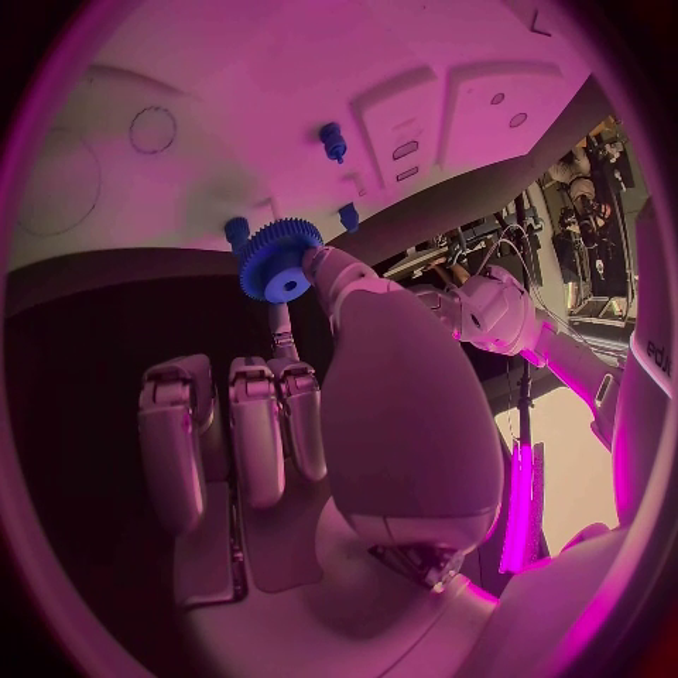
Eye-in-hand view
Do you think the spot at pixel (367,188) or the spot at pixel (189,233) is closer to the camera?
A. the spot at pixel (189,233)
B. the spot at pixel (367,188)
A

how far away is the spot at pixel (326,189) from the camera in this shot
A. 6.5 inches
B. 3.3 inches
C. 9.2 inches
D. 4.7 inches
A

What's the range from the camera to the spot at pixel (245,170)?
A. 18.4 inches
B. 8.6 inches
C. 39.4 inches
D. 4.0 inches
D

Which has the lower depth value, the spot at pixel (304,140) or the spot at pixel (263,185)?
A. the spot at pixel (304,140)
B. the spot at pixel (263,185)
A

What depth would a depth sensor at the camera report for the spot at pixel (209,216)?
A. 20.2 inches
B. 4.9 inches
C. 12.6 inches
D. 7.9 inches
B

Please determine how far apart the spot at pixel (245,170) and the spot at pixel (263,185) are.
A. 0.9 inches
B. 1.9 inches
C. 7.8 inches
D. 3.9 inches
A

